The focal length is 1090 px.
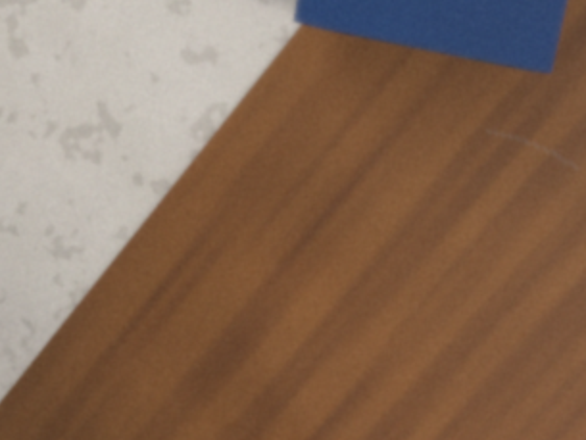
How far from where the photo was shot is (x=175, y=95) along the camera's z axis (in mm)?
184

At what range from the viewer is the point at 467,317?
18.2 centimetres

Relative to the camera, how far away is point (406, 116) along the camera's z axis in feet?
0.587

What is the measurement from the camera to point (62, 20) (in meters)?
0.185
